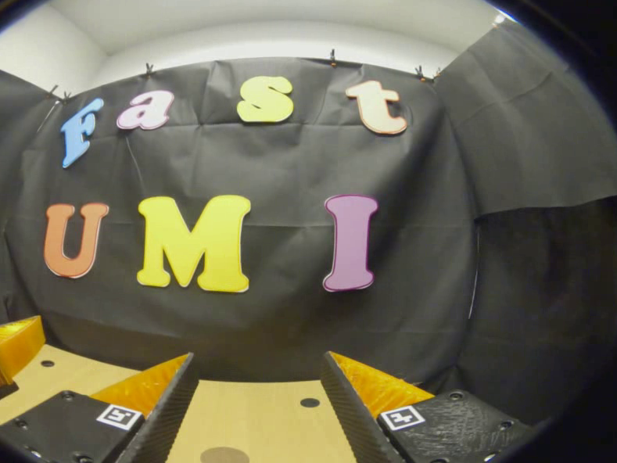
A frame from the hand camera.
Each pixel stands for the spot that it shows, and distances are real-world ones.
distance from pixel (205, 166) to pixel (360, 112) is roughly 59cm
Between pixel (295, 354) and pixel (360, 112), the one that lies farther from the camera is pixel (360, 112).
The range from the camera to pixel (367, 330) is 76cm.
The picture puts pixel (73, 347) at a depth of 58cm.
